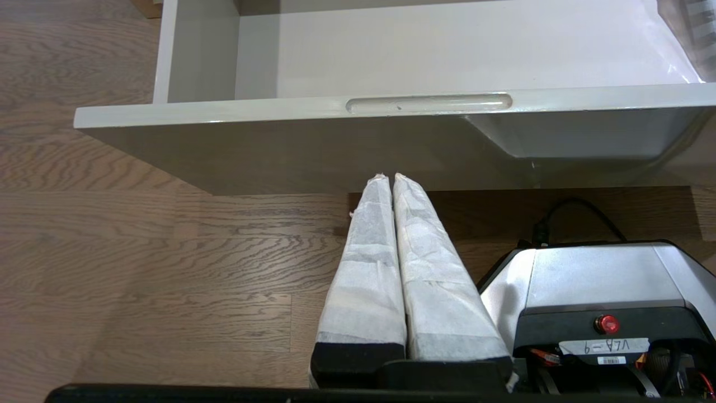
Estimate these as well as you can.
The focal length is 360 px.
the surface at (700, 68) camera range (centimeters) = 46.9
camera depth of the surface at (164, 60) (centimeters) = 35.3
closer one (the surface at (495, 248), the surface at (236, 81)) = surface at (236, 81)
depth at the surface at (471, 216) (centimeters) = 84.0
